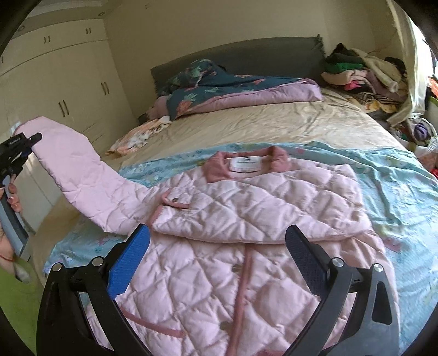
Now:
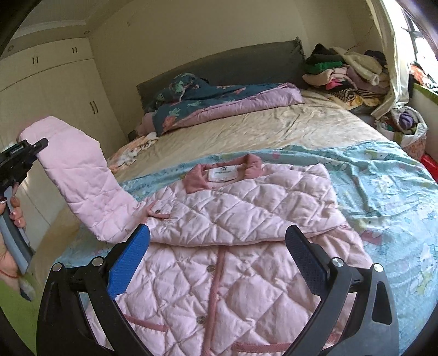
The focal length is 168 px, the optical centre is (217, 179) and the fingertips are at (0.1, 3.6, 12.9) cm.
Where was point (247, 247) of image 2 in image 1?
[277, 246]
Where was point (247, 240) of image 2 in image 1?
[279, 239]
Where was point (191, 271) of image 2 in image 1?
[214, 270]
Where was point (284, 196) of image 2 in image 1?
[315, 194]
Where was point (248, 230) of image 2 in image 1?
[279, 228]
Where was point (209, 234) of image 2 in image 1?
[236, 229]
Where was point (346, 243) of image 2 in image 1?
[372, 249]
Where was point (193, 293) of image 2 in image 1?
[216, 296]
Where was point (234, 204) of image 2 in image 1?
[263, 199]
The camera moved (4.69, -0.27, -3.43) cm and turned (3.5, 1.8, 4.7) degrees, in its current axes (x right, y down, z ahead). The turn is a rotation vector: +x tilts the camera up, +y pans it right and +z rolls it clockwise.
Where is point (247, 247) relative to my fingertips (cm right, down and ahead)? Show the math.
Same point in image 1: (277, 246)
Lens distortion: too large to triangulate
Depth: about 28.3 cm
Right of the camera: about 5.3 cm
Down from the camera: about 12.2 cm
Offset = (right, down, depth) - fingertips = (5.3, 12.2, 28.3) - (0.1, 3.6, 12.9) = (5.2, 8.6, 15.4) cm
Between the fingers? no
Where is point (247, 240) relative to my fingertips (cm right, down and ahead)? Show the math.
Same point in image 1: (279, 239)
Lens distortion: too large to triangulate
Depth: about 27.1 cm
Right of the camera: about 5.1 cm
Down from the camera: about 10.3 cm
Offset = (right, down, depth) - fingertips = (5.1, 10.3, 27.1) - (0.1, 3.6, 12.9) = (5.0, 6.7, 14.2) cm
Between the fingers? no
